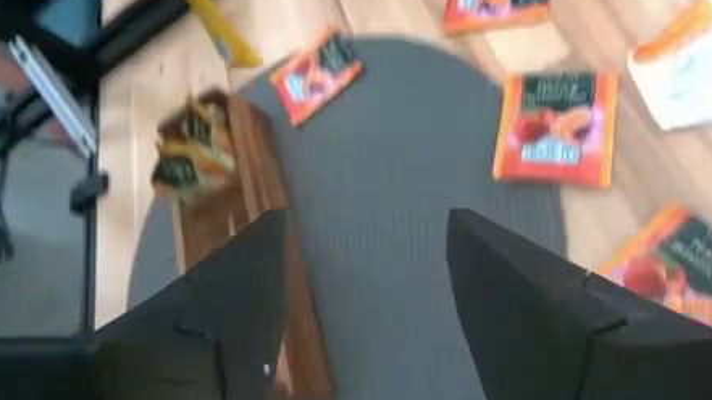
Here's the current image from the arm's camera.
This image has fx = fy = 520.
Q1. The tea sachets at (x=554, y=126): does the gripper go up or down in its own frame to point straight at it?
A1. Down

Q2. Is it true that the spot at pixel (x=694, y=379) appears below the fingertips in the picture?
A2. Yes

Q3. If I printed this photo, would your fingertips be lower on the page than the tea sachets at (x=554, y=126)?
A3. Yes

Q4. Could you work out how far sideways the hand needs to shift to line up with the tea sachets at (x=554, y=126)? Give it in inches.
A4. Right 5.2in

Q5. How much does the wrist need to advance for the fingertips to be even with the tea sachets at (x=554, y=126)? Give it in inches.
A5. 8.2in

